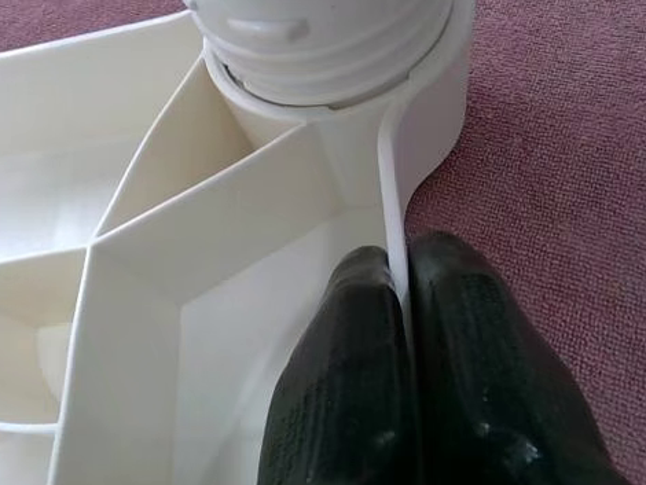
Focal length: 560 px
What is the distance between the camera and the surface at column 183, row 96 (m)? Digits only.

0.129

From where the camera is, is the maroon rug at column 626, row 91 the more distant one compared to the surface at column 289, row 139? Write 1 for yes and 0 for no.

1

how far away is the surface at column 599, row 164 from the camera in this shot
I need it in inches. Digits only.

4.9

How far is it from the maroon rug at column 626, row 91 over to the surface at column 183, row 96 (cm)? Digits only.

10.6

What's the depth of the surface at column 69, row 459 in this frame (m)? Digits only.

0.101

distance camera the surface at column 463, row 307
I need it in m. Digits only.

0.066

